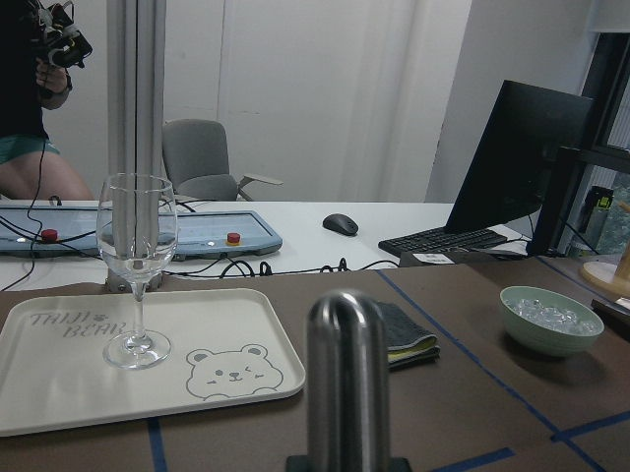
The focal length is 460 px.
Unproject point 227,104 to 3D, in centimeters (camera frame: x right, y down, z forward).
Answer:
(-46.6, -71.5, 243.8)

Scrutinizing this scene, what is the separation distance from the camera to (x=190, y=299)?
0.626 meters

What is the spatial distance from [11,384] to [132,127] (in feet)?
0.948

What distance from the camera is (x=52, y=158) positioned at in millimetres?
1383

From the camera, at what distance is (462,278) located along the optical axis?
83.5 centimetres

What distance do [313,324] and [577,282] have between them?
946 millimetres

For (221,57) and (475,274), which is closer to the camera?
(475,274)

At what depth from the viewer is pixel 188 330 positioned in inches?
22.13

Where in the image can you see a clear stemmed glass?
[138, 270]

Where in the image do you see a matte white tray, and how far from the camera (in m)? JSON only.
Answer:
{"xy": [59, 393], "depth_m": 0.436}

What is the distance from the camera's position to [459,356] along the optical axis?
1.950 feet

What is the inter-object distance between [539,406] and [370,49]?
7.734ft

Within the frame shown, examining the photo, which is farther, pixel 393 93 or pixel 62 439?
pixel 393 93

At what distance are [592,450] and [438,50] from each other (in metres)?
2.136

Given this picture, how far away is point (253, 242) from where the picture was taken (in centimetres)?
105.5

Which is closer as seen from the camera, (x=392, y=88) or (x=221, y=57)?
(x=221, y=57)

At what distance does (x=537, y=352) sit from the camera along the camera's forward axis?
630 millimetres

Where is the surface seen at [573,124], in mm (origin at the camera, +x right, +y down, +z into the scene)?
(624, -277, 1105)

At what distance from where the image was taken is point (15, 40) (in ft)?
3.724
